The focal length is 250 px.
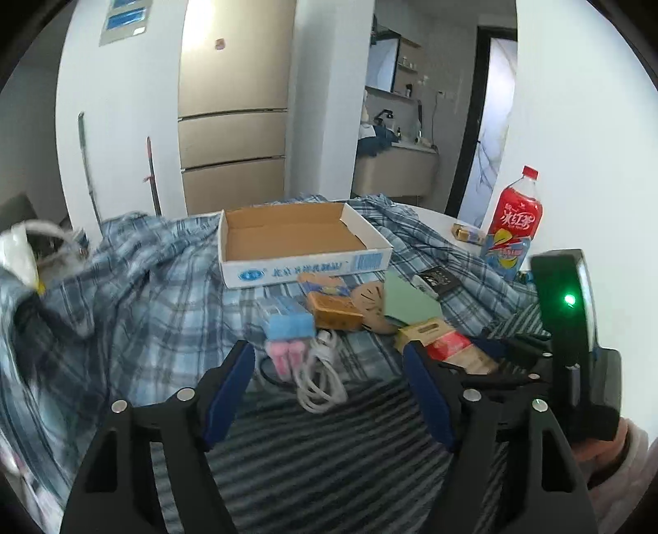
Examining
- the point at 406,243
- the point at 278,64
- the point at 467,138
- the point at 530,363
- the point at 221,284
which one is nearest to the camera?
the point at 530,363

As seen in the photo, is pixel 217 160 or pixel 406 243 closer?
pixel 406 243

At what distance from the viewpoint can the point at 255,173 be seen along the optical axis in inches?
44.94

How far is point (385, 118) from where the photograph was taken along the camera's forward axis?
1680 mm

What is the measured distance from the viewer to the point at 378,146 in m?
1.410

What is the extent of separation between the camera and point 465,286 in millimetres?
354

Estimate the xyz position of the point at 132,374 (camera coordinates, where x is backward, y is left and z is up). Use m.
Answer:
(-0.184, 0.200, -0.099)

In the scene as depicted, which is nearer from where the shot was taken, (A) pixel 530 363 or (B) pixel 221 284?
(A) pixel 530 363

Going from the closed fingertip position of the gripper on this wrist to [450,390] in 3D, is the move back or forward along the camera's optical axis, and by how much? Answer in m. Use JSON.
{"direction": "back", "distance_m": 0.060}

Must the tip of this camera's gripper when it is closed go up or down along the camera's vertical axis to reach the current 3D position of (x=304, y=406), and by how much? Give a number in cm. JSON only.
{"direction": "down", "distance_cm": 6.3}

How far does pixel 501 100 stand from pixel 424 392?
87.90 inches

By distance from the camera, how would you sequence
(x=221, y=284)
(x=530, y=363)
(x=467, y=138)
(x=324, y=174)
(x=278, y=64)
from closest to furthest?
(x=530, y=363), (x=221, y=284), (x=278, y=64), (x=324, y=174), (x=467, y=138)

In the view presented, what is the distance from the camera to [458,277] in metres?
0.364

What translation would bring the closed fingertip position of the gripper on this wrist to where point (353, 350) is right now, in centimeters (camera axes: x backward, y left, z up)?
(-12.4, -2.5, -4.1)

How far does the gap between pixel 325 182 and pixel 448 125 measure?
130.6cm

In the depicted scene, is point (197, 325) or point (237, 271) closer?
point (197, 325)

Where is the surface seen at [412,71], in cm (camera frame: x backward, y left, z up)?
(-160.5, -74.2, 183.5)

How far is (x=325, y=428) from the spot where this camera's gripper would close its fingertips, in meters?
0.077

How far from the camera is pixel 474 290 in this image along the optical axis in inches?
13.39

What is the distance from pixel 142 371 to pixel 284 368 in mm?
151

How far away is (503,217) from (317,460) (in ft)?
1.465

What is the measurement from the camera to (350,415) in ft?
0.563

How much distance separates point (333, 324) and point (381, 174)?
5.195ft

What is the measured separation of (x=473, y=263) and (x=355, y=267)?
197mm

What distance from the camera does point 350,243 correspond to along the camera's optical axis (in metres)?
0.440

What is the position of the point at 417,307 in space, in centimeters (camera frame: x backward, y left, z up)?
(-27.3, -10.0, -3.5)

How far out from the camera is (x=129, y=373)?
18.4 cm
